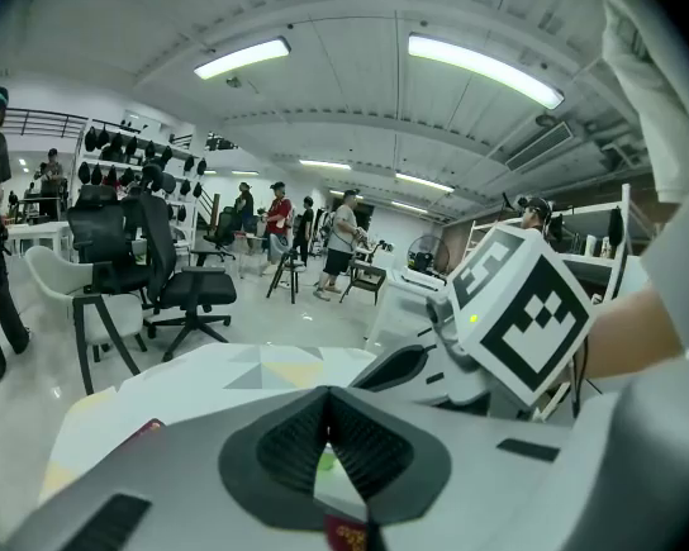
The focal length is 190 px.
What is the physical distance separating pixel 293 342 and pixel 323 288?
135.3 centimetres

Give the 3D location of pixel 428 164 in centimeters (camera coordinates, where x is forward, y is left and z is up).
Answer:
(348.4, -171.3, 224.2)

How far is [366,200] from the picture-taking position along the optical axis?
494.7 cm

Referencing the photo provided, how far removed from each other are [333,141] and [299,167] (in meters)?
1.427

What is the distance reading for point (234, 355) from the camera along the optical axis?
0.276 metres

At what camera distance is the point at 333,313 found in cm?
238.3

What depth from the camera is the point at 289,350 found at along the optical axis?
1.095ft

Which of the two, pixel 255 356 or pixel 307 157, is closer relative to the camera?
pixel 255 356

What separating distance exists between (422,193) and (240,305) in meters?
4.840

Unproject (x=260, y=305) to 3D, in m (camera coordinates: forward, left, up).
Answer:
(2.020, 0.958, -0.341)

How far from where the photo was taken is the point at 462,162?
116.56 inches

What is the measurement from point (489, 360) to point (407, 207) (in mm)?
5322

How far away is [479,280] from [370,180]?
5161mm

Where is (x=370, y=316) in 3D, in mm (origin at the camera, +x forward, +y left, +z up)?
(2624, -368, -563)

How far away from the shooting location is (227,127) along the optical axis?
291.0cm

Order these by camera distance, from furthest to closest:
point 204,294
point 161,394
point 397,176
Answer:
point 397,176 → point 204,294 → point 161,394

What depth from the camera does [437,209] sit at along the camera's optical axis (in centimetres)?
475.5

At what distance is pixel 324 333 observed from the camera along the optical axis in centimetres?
184.9

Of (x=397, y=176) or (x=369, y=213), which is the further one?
(x=369, y=213)

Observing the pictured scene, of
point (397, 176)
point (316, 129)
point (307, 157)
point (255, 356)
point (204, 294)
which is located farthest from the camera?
point (307, 157)

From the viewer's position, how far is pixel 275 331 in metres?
1.631

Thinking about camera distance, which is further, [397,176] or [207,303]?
[397,176]

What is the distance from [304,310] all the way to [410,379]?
2.189m
